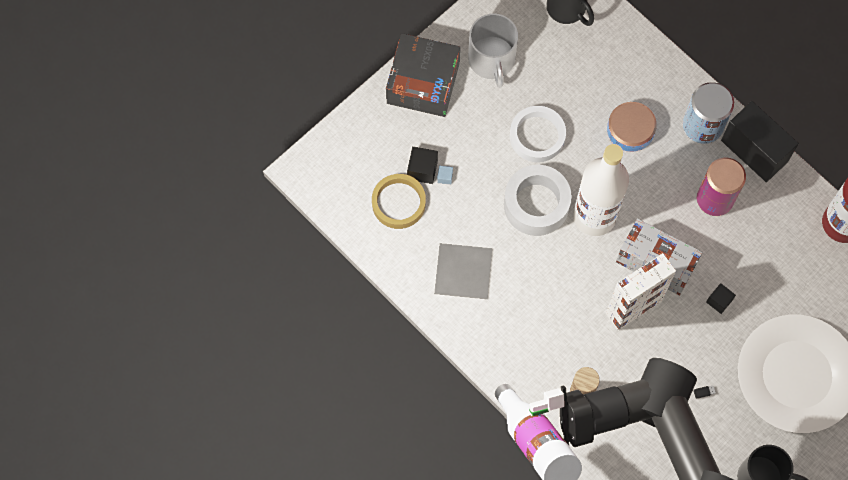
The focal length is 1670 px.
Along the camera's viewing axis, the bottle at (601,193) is 2.72 m out.
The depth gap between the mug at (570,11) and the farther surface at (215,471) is 0.53 m.
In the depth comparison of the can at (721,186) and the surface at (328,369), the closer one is the can at (721,186).
